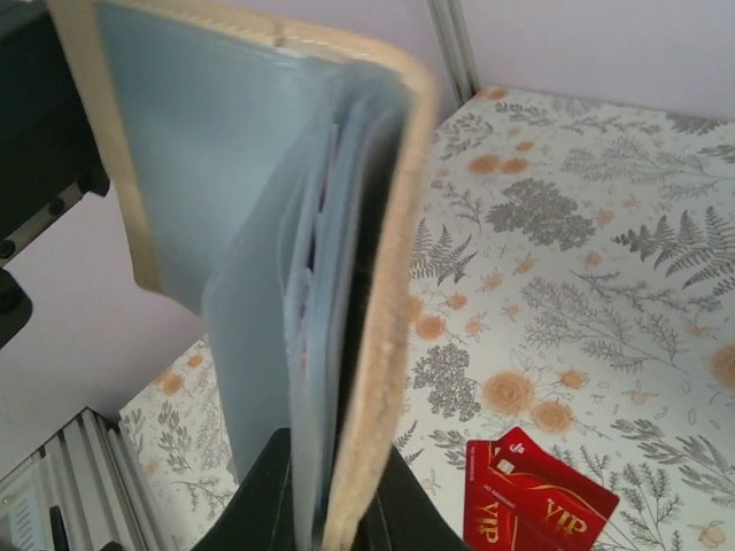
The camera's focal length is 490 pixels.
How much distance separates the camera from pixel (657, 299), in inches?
roughly 17.7 in
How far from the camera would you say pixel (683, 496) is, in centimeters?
roughly 34.8 cm
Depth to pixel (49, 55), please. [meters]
roughly 0.113 m
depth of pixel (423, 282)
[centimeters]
roughly 55.7 cm
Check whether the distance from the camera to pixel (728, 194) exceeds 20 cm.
yep
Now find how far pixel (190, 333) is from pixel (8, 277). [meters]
roughly 0.569 m
